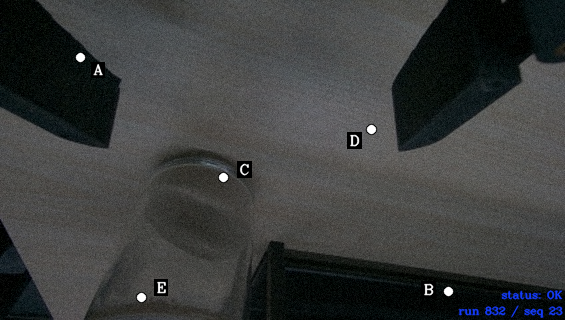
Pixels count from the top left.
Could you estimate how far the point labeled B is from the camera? Approx. 0.291m.
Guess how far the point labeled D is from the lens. Approx. 0.172m.
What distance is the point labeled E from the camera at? Approx. 0.115m.
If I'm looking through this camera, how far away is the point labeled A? Approx. 0.083m.
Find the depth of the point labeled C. Approx. 0.172m.
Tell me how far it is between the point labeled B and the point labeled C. Approx. 0.264m.
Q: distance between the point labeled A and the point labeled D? Approx. 0.142m.
